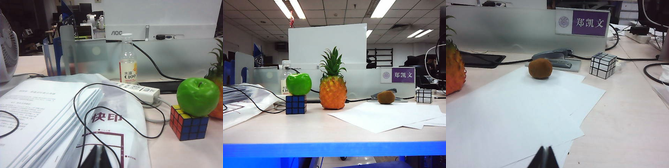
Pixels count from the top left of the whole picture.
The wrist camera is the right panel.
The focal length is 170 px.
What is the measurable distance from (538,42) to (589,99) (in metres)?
0.34

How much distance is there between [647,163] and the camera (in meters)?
0.28

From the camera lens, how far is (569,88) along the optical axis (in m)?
0.46

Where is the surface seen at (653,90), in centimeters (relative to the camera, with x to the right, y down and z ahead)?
(25.9, 1.8, 46.4)

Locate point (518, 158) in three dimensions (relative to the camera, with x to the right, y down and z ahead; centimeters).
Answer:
(-6.1, 11.8, 28.0)

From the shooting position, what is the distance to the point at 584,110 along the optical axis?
38.4 cm

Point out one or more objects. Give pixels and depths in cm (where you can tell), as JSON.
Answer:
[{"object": "grey stapler", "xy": [556, 58], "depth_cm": 57.4}, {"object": "silver mirror cube", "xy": [603, 65]}, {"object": "small brown kiwi", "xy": [540, 69], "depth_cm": 48.3}]

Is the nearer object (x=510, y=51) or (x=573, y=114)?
(x=573, y=114)

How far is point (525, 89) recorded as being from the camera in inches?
17.91

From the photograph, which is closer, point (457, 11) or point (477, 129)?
point (477, 129)

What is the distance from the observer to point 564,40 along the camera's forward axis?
640mm

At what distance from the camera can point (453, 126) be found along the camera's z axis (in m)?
0.34

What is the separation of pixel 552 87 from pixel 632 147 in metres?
0.24

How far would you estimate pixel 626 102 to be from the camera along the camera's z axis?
0.41 m

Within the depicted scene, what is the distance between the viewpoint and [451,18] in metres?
0.64

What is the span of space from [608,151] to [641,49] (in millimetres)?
601

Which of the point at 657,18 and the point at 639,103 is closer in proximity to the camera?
the point at 639,103

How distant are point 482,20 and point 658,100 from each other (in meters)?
0.63
